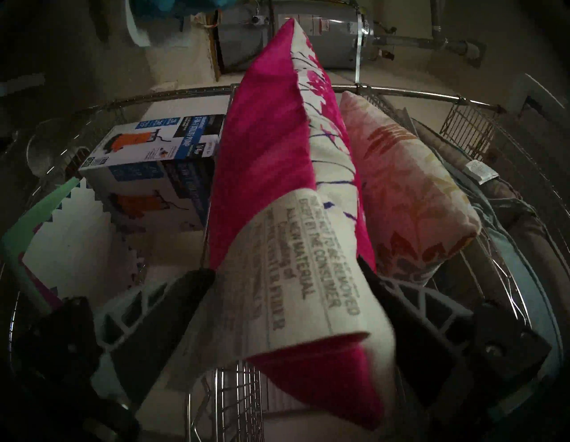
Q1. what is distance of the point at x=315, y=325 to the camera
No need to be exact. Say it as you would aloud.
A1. three inches

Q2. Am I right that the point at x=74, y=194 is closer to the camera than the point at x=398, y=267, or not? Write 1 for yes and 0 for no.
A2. 0

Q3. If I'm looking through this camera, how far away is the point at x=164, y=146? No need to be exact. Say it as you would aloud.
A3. eighteen inches

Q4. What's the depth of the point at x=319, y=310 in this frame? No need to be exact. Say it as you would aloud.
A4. three inches

